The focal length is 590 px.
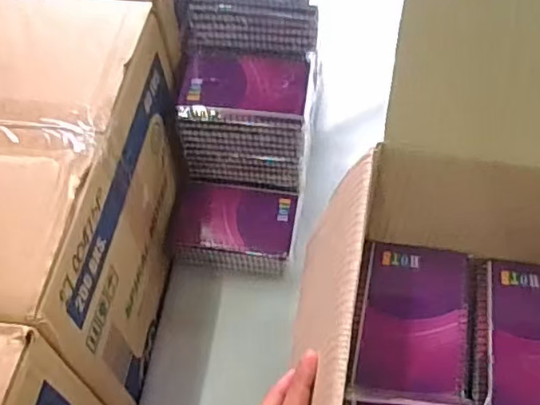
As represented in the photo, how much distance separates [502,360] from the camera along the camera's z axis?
1.455 feet

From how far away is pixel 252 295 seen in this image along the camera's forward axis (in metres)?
0.669

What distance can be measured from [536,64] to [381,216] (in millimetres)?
155

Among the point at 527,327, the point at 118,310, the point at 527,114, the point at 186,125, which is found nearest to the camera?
the point at 527,114

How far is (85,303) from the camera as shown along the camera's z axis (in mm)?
464

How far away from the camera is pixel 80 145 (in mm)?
482

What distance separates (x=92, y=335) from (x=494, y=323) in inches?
12.75

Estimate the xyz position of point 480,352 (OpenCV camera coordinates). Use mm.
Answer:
(164, 117, 445)

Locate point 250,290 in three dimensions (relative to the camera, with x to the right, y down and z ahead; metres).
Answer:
(-0.021, 0.102, 0.673)

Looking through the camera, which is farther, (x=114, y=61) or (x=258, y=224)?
(x=258, y=224)

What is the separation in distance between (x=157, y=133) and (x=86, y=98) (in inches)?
4.39

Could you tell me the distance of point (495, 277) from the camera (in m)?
0.476

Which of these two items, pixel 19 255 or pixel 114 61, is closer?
pixel 19 255

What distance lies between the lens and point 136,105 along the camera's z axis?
0.549 m

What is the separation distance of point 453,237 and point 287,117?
22.4 centimetres

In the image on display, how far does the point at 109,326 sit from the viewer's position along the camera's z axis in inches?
20.33

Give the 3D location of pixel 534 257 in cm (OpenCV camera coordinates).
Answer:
(21.7, 4.6, 47.3)

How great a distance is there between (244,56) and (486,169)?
33.7 centimetres

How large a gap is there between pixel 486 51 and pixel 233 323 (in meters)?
0.393

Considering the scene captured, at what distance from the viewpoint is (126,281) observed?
551 millimetres

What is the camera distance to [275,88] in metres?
0.632

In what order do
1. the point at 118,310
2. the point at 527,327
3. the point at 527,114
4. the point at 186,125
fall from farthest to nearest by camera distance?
the point at 186,125 → the point at 118,310 → the point at 527,327 → the point at 527,114
